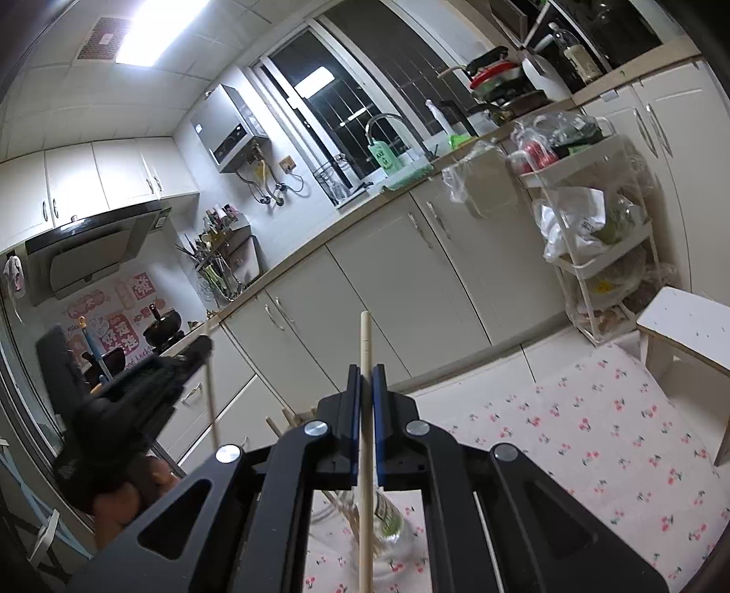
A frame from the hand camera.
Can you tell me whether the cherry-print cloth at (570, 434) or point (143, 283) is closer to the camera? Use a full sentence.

Of the cherry-print cloth at (570, 434) and point (143, 283), the lower depth value goes to the cherry-print cloth at (570, 434).

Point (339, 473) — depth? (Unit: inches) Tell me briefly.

Along the camera's viewing axis, point (339, 473) is 2.7in out.

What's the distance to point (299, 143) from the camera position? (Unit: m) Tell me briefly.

The range from the camera to point (299, 143) is 1.486m.

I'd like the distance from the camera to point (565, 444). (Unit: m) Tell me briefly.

Point (565, 444) has a depth from the camera of 0.211m.

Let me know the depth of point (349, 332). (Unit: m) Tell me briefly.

Along the camera's viewing axis, point (349, 332) is 1.182m out.

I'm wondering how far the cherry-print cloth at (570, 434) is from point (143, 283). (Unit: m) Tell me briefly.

Straight-line distance, point (143, 283) to the cherry-print cloth at (570, 434): 2.154m.

